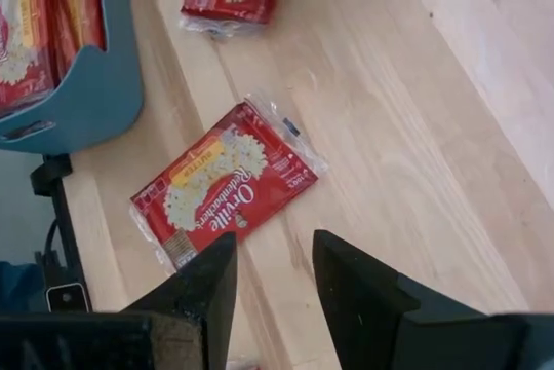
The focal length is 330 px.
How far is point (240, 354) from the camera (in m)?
0.299
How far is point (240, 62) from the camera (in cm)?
34.2
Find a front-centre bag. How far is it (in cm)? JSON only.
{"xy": [224, 185], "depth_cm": 31.2}
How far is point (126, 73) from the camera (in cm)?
32.4
